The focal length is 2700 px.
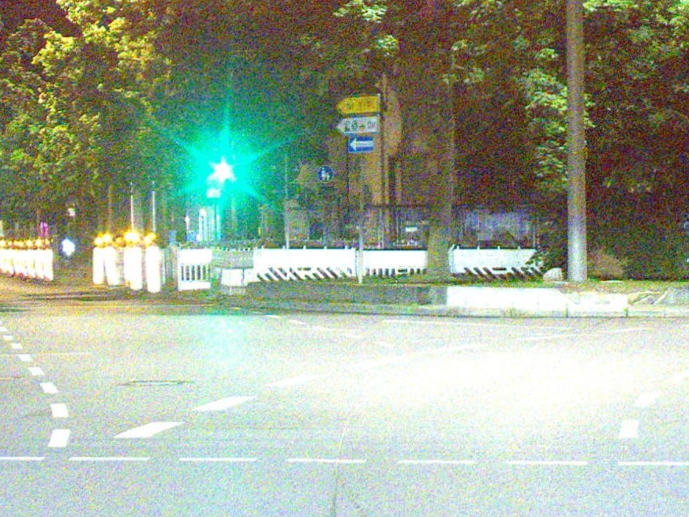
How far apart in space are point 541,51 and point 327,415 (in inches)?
1018

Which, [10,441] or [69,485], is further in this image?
[10,441]

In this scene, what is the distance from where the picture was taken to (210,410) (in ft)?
72.7

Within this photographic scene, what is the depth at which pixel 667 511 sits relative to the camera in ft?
47.6

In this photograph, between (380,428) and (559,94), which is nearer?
(380,428)

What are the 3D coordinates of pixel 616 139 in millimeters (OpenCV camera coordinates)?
(5050, -2195, 50151)

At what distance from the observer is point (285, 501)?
14943mm

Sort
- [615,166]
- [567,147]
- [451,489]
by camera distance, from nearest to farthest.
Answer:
1. [451,489]
2. [567,147]
3. [615,166]

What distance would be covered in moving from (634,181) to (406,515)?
118ft

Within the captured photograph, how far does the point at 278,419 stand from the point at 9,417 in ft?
6.96

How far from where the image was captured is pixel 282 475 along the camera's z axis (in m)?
16.4

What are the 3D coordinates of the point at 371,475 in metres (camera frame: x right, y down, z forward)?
(0.17, 1.32, 16.51)

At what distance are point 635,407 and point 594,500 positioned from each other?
7080 millimetres

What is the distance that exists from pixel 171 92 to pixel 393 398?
4746 centimetres

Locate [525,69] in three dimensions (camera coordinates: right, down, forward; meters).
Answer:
(3.07, -3.20, 46.04)

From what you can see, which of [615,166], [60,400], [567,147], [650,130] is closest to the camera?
[60,400]

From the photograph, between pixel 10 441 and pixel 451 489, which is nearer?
pixel 451 489

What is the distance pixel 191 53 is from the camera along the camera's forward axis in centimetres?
6348

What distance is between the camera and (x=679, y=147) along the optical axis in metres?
51.4

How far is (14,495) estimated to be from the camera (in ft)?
50.1

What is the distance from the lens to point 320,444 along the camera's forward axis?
731 inches

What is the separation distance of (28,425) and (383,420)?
273 centimetres

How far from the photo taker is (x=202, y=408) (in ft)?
73.3
